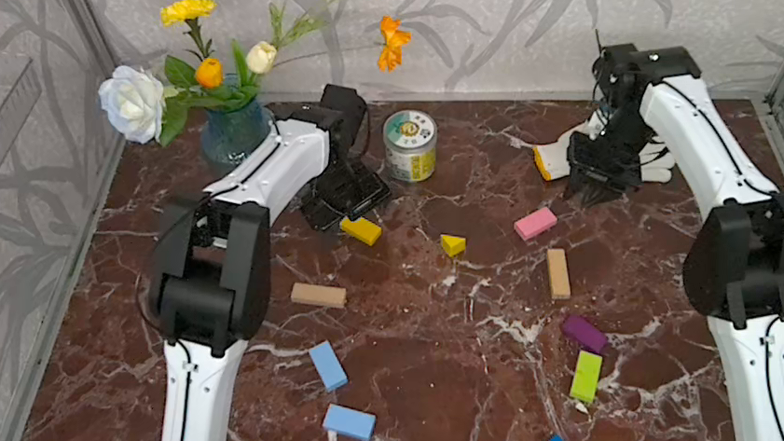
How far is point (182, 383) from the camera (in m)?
0.62
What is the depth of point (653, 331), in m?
0.95
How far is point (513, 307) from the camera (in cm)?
97.8
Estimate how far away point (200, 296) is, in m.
0.61
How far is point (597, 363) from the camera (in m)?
0.91
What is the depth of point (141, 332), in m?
0.95
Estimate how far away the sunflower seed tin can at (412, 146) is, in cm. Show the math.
True size ≈ 12.3 cm
Edges: (412, 108), (412, 185)
Apparent size = 185 - 108 = 77 px
Focal length ≈ 690 px
Distance = focal length * true size / apparent size = 690 * 12.3 / 77 = 110.2 cm
